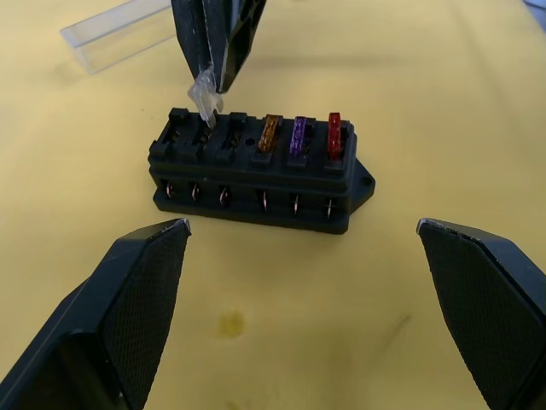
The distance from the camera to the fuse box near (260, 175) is six inches.
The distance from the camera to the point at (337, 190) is five inches.
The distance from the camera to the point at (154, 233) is three inches.
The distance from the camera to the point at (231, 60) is five inches.
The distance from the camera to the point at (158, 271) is three inches.
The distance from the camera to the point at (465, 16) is ten inches.
